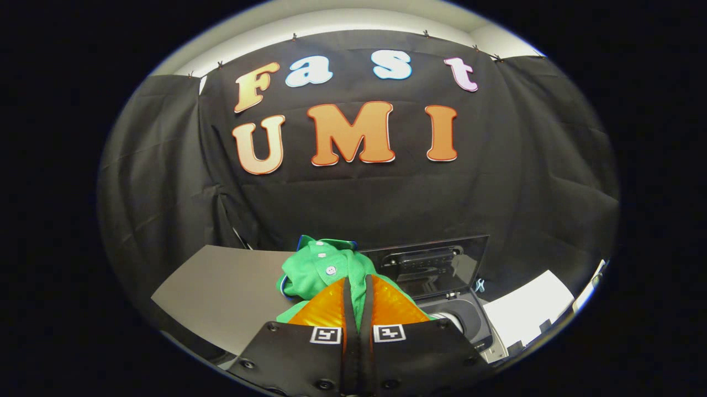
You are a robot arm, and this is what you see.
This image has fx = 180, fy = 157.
The washing machine located at (469, 322) or the spot at pixel (390, 135): which one is nearer the camera? The washing machine located at (469, 322).
camera to the spot at pixel (389, 268) longer than camera to the spot at pixel (383, 171)? No.
Calculate the distance from the spot at pixel (389, 268) to the washing machine located at (469, 322). [metres] Round it. 0.35 m.
From where this photo was taken, how far away is the spot at pixel (324, 129) (metres)? Round it. 0.76 m.
How long would a straight line from the spot at pixel (383, 171) to the spot at pixel (385, 196) be (metres)? Round it. 0.14 m.
So how far away from us is the spot at pixel (385, 196) in this picture (metres)? Round it. 0.88 m.
